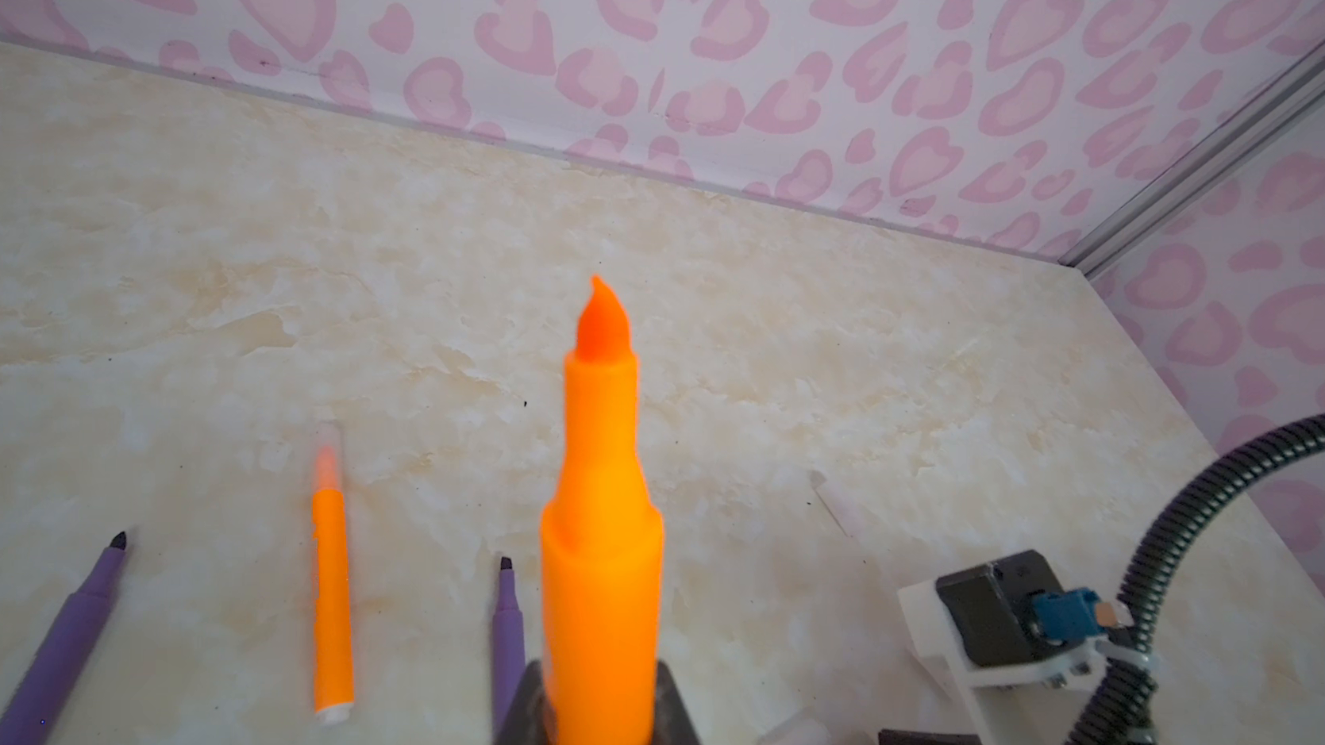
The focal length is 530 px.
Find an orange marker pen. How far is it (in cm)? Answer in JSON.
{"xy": [332, 580], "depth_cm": 24.8}
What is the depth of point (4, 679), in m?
0.209
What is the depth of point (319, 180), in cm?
39.7
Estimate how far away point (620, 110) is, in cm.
50.1
